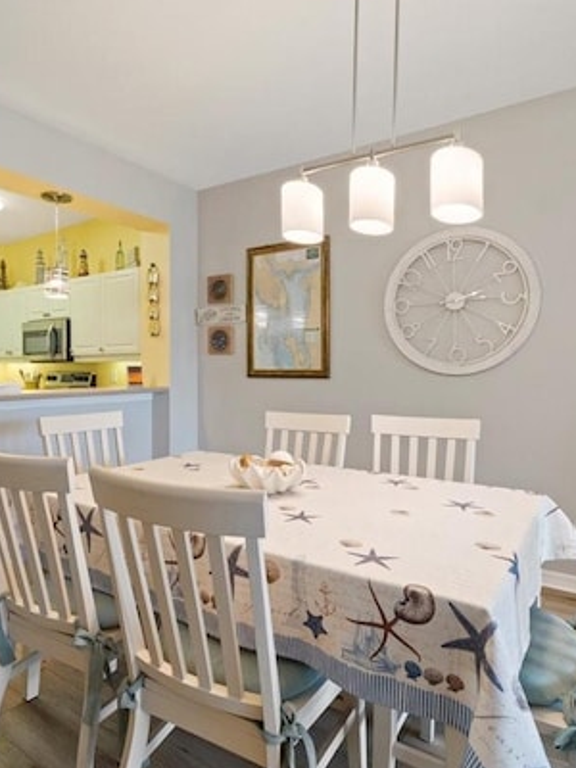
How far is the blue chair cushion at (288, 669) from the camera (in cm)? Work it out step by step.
Endpoints: (181, 640), (325, 681)
Real span ≈ 34.5 cm
Span in pixels = sqrt((325 - 181)^2 + (681 - 640)^2) = 150 px
Focal length ≈ 520 px
Distance from the camera = focal length * real span / span in pixels = 520 * 34.5 / 150 = 119.6 cm
